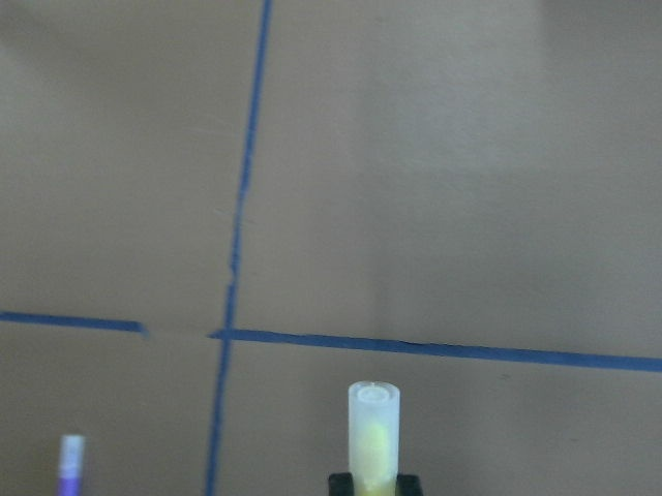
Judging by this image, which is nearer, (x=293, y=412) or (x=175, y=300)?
(x=293, y=412)

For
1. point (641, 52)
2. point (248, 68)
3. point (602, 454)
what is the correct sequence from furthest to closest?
point (248, 68)
point (641, 52)
point (602, 454)

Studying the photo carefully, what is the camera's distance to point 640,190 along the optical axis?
38.7 cm

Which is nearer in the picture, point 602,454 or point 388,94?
point 602,454

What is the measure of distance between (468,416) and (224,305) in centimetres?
22.6

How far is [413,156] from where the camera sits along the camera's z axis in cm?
43.0

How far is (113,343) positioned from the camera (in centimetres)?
44.6

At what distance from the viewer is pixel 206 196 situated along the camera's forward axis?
461 mm

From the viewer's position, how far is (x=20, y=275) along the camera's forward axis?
0.482 metres

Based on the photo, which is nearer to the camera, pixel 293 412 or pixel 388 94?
pixel 293 412

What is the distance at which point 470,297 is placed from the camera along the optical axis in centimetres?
39.5

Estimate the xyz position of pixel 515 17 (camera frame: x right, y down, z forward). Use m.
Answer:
(0.169, -0.212, 0.441)

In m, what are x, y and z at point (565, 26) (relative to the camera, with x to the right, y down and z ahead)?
(0.210, -0.199, 0.430)

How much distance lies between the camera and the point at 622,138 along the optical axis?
39.9cm

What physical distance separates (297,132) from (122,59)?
8.81 inches

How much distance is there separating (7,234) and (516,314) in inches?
19.80

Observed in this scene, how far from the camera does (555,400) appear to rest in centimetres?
36.5

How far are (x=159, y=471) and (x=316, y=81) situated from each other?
0.383 metres

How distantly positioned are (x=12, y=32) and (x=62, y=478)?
497mm

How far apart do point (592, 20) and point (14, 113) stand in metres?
0.597

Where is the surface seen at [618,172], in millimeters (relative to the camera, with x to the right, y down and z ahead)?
(236, -61, 394)

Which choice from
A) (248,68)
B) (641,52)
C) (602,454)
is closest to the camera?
(602,454)

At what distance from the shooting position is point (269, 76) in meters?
0.477
